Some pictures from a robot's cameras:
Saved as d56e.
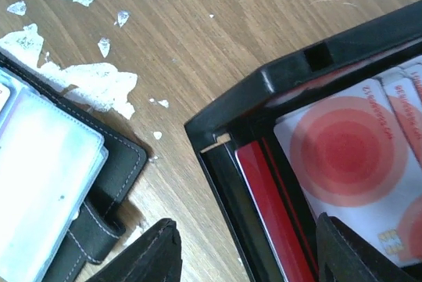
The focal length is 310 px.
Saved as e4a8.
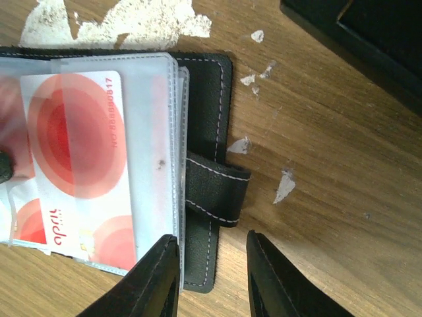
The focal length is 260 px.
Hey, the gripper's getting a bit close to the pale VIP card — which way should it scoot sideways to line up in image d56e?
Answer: right
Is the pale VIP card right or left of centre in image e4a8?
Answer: left
